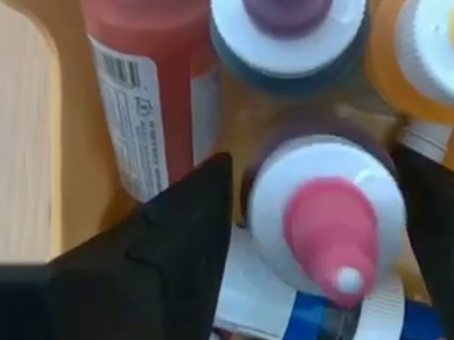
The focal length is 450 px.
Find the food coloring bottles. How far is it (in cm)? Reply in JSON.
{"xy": [283, 14], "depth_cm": 7.5}
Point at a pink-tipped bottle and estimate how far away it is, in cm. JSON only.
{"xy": [327, 210], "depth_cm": 7.4}
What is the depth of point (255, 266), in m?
0.138
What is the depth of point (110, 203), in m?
0.140
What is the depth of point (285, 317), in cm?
13.8
